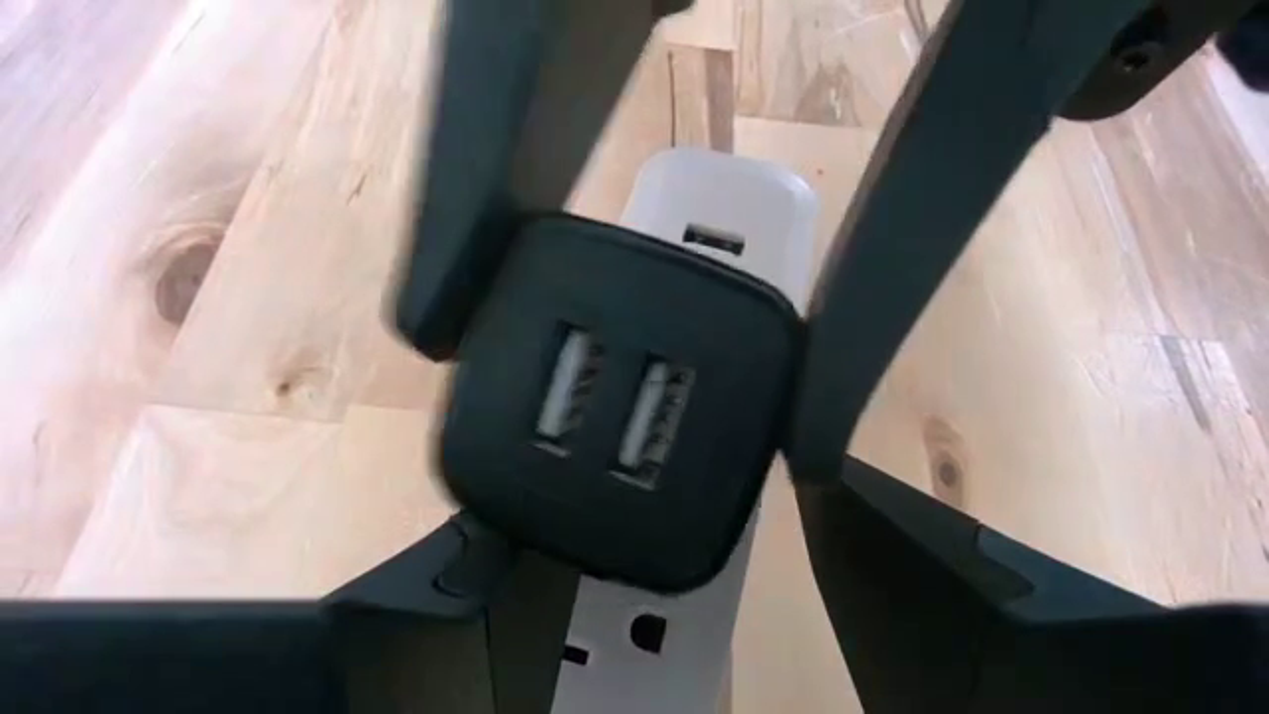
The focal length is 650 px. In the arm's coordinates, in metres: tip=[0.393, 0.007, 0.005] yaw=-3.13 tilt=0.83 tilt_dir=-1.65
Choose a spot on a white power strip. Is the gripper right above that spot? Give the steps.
White power strip: at (724, 205)
Going straight down, the gripper lands at: (699, 474)
Gap right in the picture: about 0.009 m
Gap up in the picture: about 0.060 m
Picture right, in the arm's axes = (cos(yaw), sin(yaw)) = (cos(-3.13), sin(-3.13)) = (-1.000, -0.012)
Picture up, in the arm's axes = (-sin(yaw), cos(yaw)) = (0.012, -1.000)
Move = gap right * picture right + gap up * picture up = 0.009 * (-1.000, -0.012) + 0.060 * (0.012, -1.000) = (-0.008, -0.060) m
Goal = tip + move = (0.393, 0.007) + (-0.008, -0.060) = (0.385, -0.053) m
Length of the move = sqrt((-0.008)^2 + (-0.060)^2) = 0.061 m
Lined up (within 0.02 m)? 0.061 >= 0.02, so no
